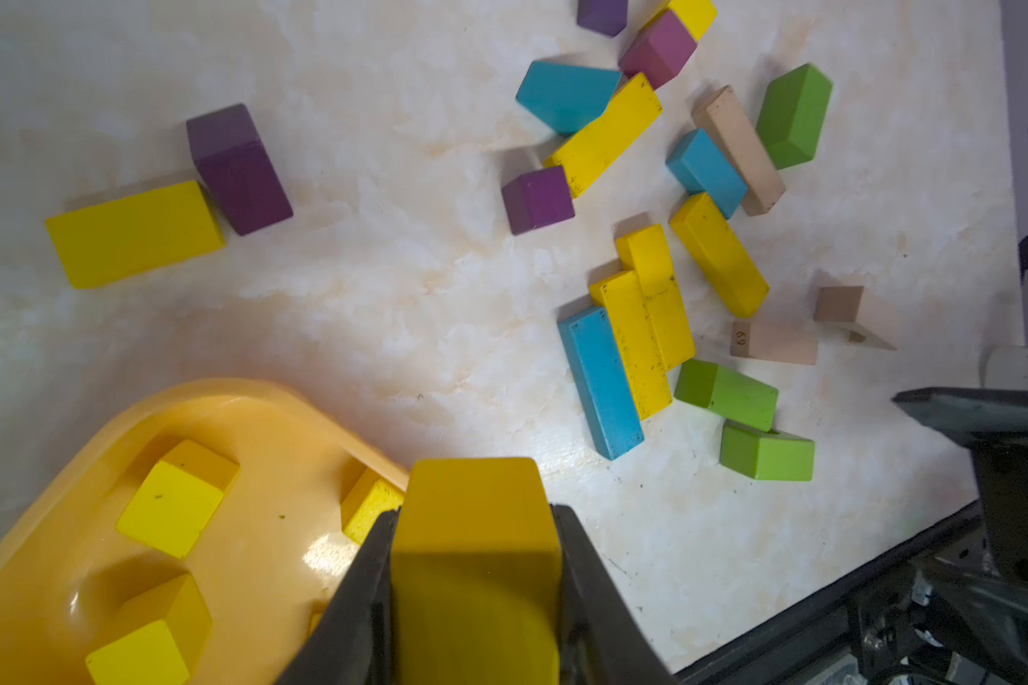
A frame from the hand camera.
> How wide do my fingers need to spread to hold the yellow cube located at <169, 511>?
about 3.0 centimeters
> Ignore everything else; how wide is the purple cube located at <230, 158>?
about 3.0 centimeters
